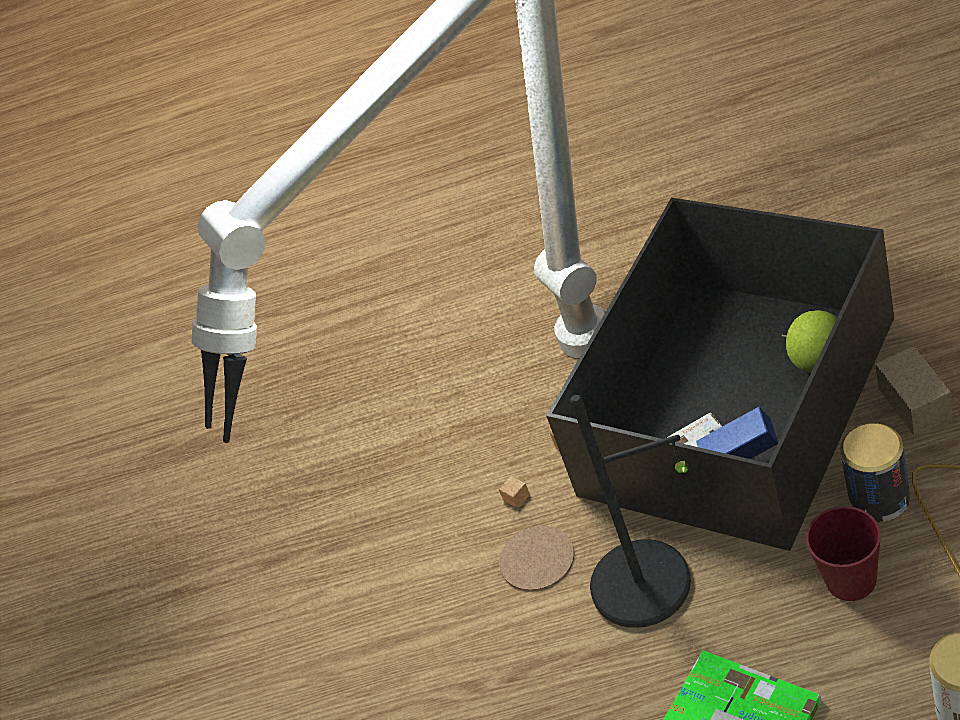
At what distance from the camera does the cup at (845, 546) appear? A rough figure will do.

2.0 metres.

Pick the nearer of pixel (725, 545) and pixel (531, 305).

Pixel (725, 545).

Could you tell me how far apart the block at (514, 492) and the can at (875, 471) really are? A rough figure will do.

0.5 metres.

